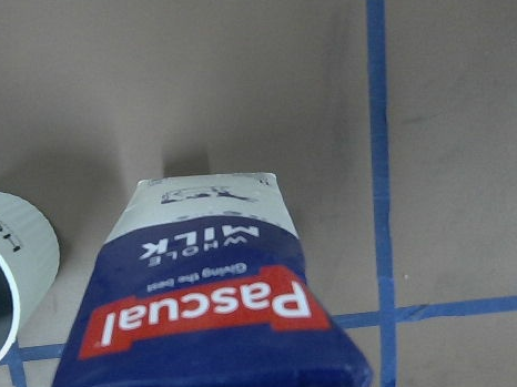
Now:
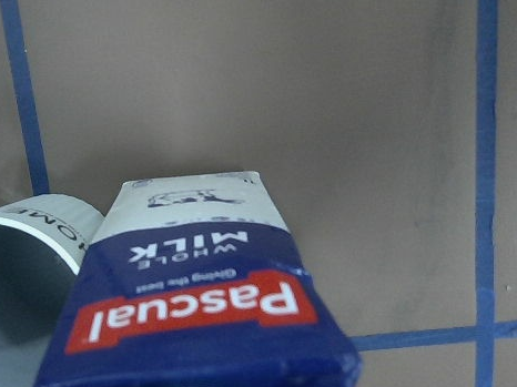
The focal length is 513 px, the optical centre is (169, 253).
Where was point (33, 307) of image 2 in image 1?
out of view
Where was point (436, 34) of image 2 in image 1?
[332, 48]
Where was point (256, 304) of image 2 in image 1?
moved
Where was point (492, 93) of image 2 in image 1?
[383, 101]
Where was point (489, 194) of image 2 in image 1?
[385, 191]
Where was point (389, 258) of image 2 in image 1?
hidden
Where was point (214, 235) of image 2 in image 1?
moved
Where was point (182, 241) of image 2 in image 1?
moved
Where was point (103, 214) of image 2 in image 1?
[37, 212]
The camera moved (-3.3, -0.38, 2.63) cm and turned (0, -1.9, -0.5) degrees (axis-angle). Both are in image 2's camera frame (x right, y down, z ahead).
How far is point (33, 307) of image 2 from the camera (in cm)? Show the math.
Same point in image 1: out of view, so can't triangulate
Depth by eye ≈ 30.8 cm
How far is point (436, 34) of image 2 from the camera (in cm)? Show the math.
Same point in image 1: (332, 48)
Lens distortion: small
Without the rotation = (332, 48) rotated by (0, 1.9, 0.5) degrees = (353, 47)
Disparity in x = 353 - 436 = -83 px
Pixels from centre = 353 - 169 = 184 px
Depth = (focal length * move right - pixels from centre * move ahead) / disparity = (513 * (-3.3) - 184 * 2.63) / (-83) = (-1692.9 - 483.92) / (-83) = -2176.82 / (-83) = 26.2 cm
